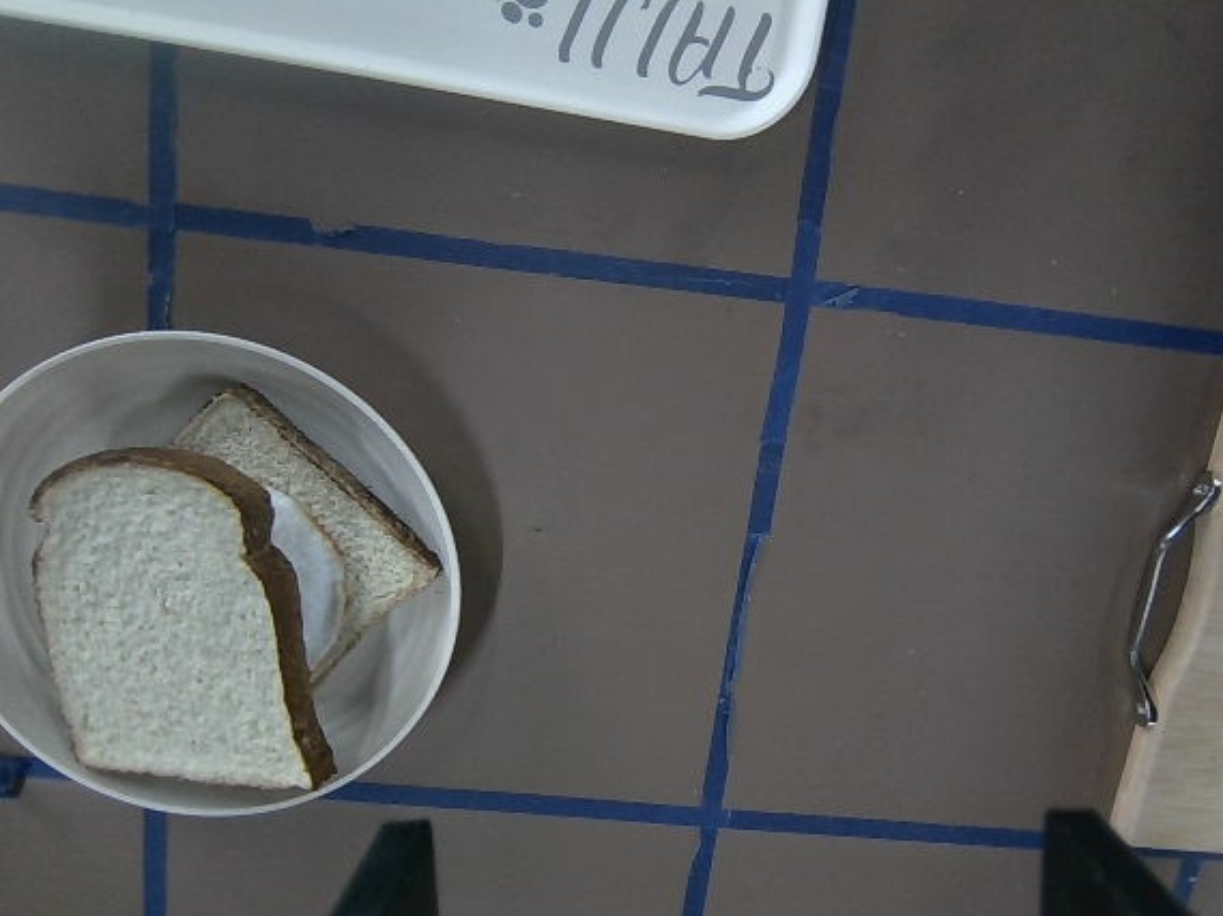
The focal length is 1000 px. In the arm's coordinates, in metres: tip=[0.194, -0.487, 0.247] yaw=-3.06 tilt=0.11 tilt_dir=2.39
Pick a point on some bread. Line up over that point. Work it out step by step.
Bread: pixel (168, 594)
Where the gripper would land: (639, 497)
Gap right in the picture ~ -0.175 m
Gap up in the picture ~ -0.020 m
Picture right, in the arm's axes = (cos(yaw), sin(yaw)) = (cos(-3.06), sin(-3.06)) = (-0.997, -0.082)
Picture up, in the arm's axes = (-sin(yaw), cos(yaw)) = (0.082, -0.997)
Move = gap right * picture right + gap up * picture up = -0.175 * (-0.997, -0.082) + (-0.020) * (0.082, -0.997) = (0.173, 0.034) m
Target = tip + move = (0.194, -0.487) + (0.173, 0.034) = (0.367, -0.453) m
Distance to move = sqrt(0.173**2 + 0.034**2) = 0.176 m
Lined up before the move (within 0.02 m)? 0.176 >= 0.02, so no
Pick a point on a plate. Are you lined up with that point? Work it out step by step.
Plate: pixel (125, 390)
Where the gripper would land: (639, 497)
Gap right in the picture ~ -0.196 m
Gap up in the picture ~ 0.052 m
Picture right, in the arm's axes = (cos(yaw), sin(yaw)) = (cos(-3.06), sin(-3.06)) = (-0.997, -0.082)
Picture up, in the arm's axes = (-sin(yaw), cos(yaw)) = (0.082, -0.997)
Move = gap right * picture right + gap up * picture up = -0.196 * (-0.997, -0.082) + 0.052 * (0.082, -0.997) = (0.200, -0.036) m
Target = tip + move = (0.194, -0.487) + (0.200, -0.036) = (0.394, -0.523) m
Distance to move = sqrt(0.200**2 + (-0.036)**2) = 0.203 m
Lined up (within 0.02 m)? 0.203 >= 0.02, so no
